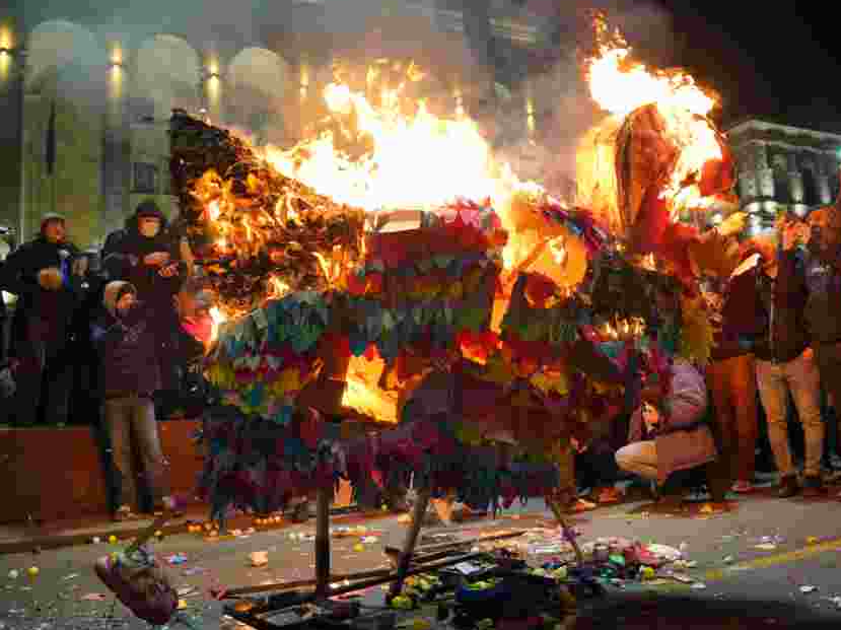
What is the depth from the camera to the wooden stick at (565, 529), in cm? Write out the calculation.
Edge pixels: (548, 495), (584, 563)
Physical size parallel to the image plane ≈ 40.4 cm
Apparent size = √((584 - 548)² + (563 - 495)²) = 77 px
Focal length ≈ 740 px
Distance from the camera = focal length · physical size / apparent size = 740 · 40.4 / 77 = 388.3 cm
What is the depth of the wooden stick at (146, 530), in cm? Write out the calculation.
Edge pixels: (165, 512), (128, 550)
Physical size parallel to the image plane ≈ 21.9 cm
Apparent size = √((165 - 128)² + (550 - 512)²) = 53 px
Distance from the camera = focal length · physical size / apparent size = 740 · 21.9 / 53 = 305.8 cm
